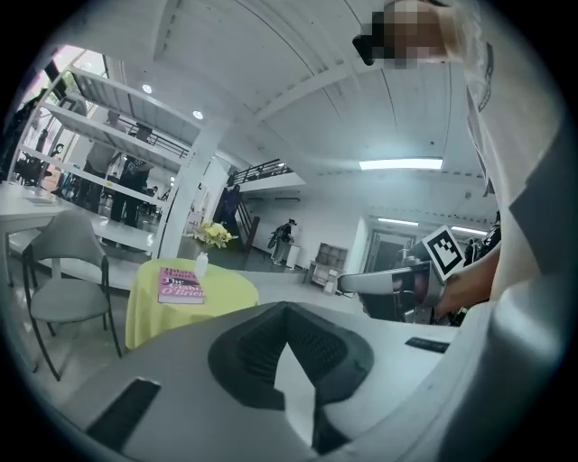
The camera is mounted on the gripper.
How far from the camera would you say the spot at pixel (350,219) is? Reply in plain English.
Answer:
Around 3.72 metres.
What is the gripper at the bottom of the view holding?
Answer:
Nothing
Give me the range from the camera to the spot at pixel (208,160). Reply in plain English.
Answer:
1.54 metres or so.
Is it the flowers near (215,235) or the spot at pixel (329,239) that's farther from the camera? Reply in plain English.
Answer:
That would be the spot at pixel (329,239).
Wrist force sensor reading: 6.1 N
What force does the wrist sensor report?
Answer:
6.1 N
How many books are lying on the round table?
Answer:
There is one book on the round table.
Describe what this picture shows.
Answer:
A fisheye view of a bright indoor space with a white ceiling, showing a grey chair, a table with a yellow-green cloth, a pink book and a vase of yellow flowers, with people in the background and a person close by on the right.
